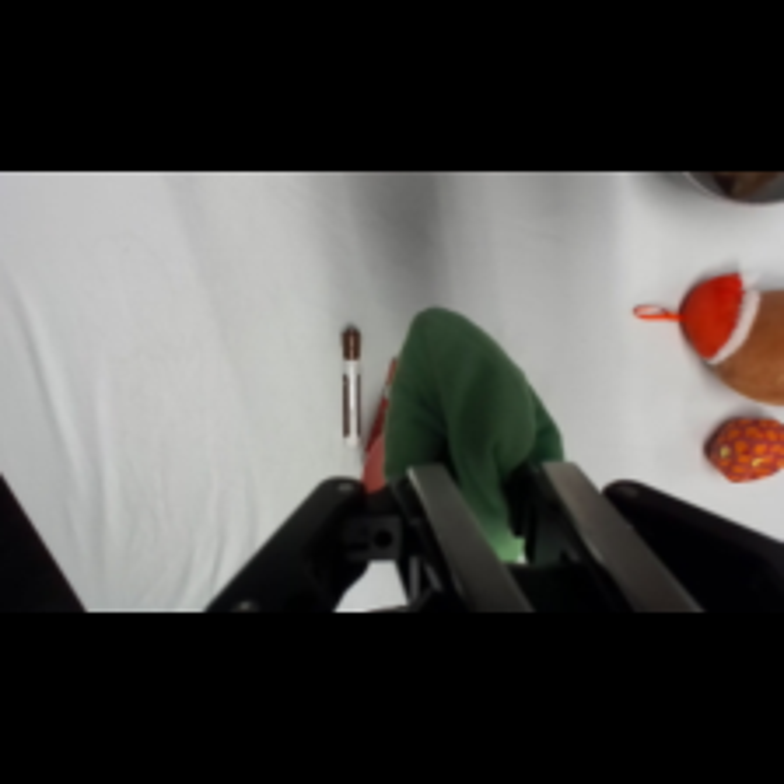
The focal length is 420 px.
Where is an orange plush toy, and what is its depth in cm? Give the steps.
Location: (743, 449)
Endpoints: (745, 421), (745, 481)
Size in pixels = 481 − 421 = 60 px
Real size ≈ 5.8 cm
Depth = focal length × real size ÷ size in pixels = 420 × 5.8 ÷ 60 = 40.6 cm
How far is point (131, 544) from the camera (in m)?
0.508
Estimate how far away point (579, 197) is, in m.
0.372
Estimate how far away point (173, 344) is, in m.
0.422
